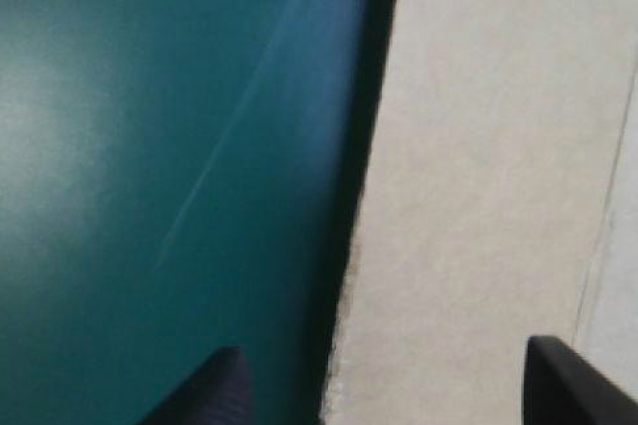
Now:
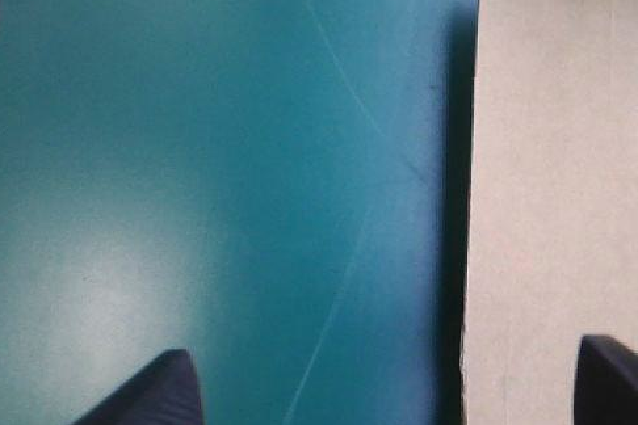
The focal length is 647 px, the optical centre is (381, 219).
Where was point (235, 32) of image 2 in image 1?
out of view
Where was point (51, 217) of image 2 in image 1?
out of view
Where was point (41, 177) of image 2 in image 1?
out of view
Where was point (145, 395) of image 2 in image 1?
on the gripper
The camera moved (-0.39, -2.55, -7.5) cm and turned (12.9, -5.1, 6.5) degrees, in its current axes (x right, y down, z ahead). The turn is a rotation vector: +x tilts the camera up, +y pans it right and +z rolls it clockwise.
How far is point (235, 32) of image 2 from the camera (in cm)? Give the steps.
In image 1: out of view, so can't triangulate
Depth by eye ~ 27.0 cm
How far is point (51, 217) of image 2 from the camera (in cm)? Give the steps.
In image 1: out of view, so can't triangulate
Depth by eye ~ 24.3 cm
